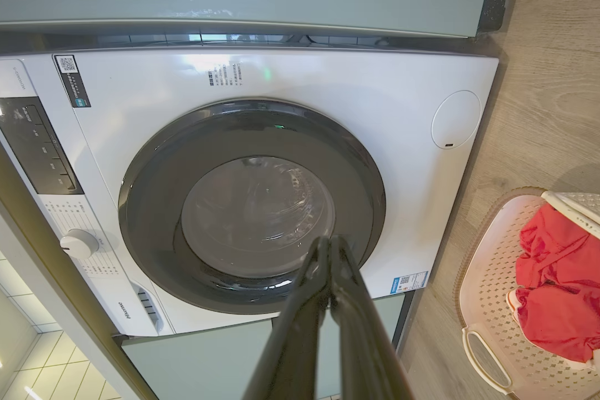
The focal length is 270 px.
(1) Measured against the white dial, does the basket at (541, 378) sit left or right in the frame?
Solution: right
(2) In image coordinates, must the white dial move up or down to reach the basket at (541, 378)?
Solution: down
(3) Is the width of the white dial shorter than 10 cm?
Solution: yes
